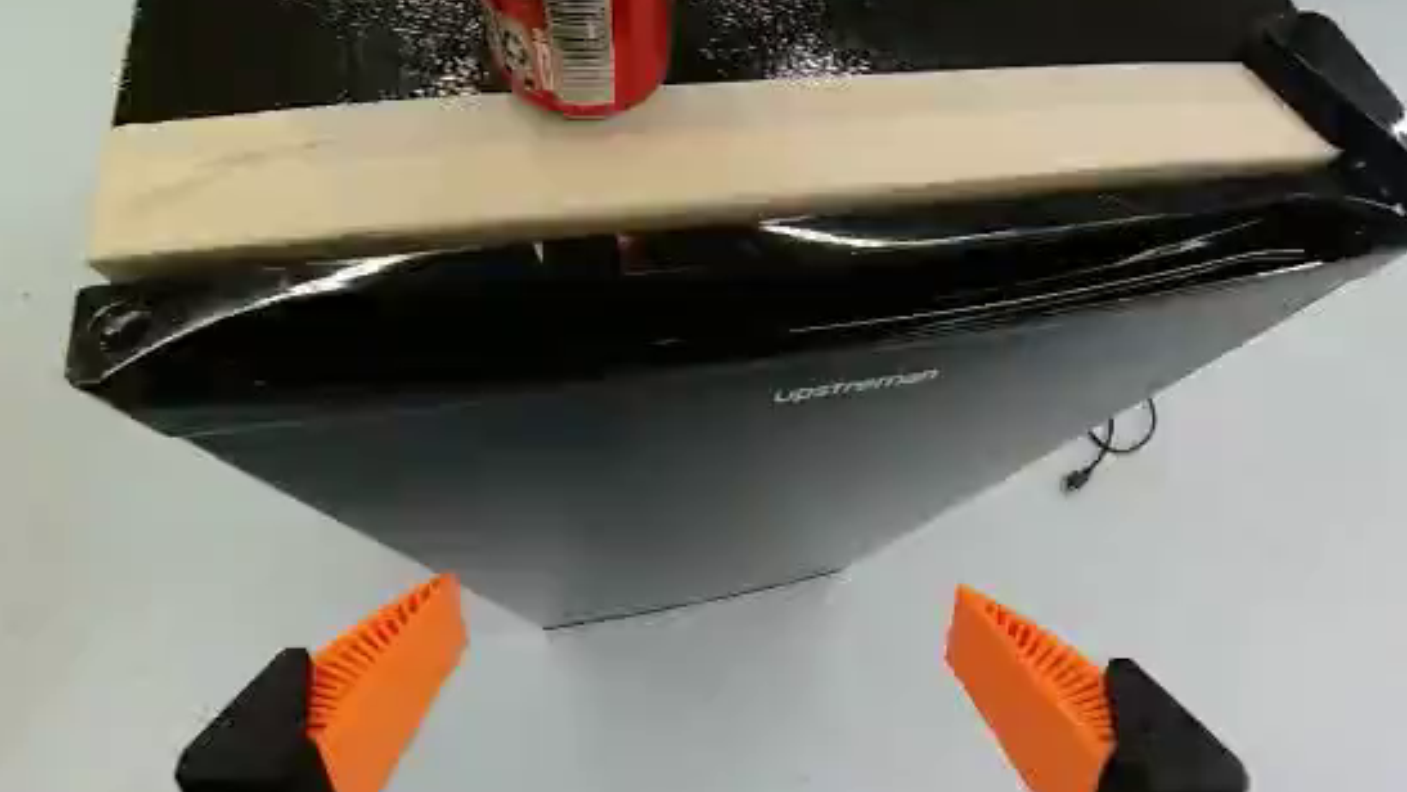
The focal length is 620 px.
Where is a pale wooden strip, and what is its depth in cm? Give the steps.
Position in the image: (893, 142)
Endpoints: (91, 204), (1278, 98)
Span in pixels = sqrt((1278 - 91)^2 + (204 - 98)^2) = 1192 px
Actual span: about 42.6 cm
Depth = focal length * actual span / span in pixels = 620 * 42.6 / 1192 = 22.2 cm
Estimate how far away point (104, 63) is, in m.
1.11
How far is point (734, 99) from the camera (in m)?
0.21
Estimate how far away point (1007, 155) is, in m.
0.22
